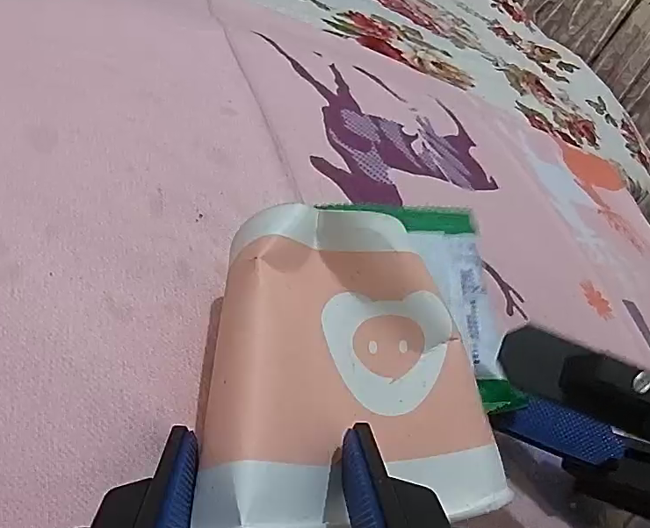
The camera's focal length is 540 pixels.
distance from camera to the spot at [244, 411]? 118 millimeters
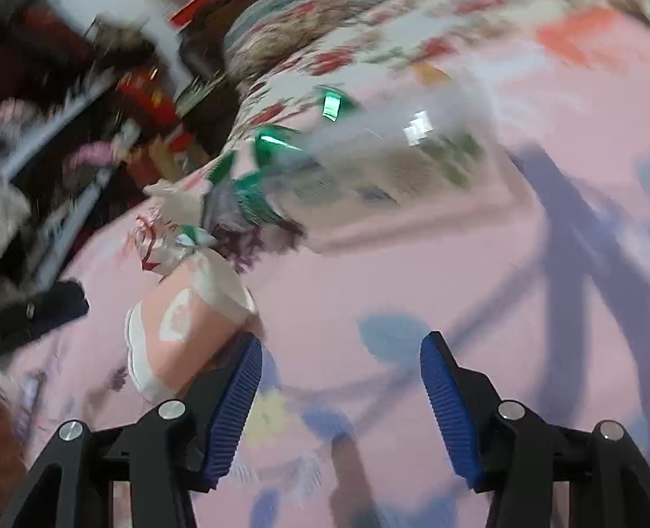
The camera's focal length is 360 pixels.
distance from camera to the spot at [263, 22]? 1448 millimeters
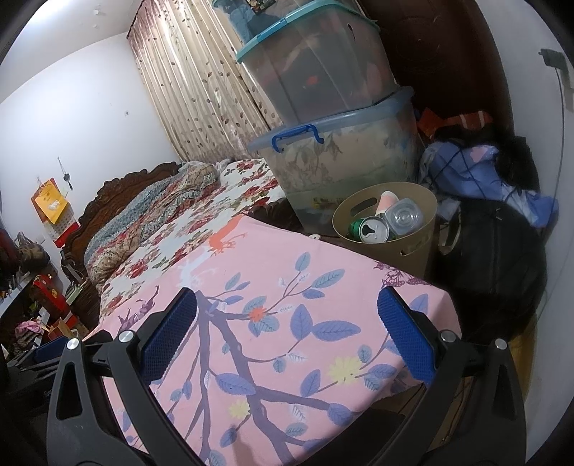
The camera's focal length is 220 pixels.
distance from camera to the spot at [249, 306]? 317 millimeters
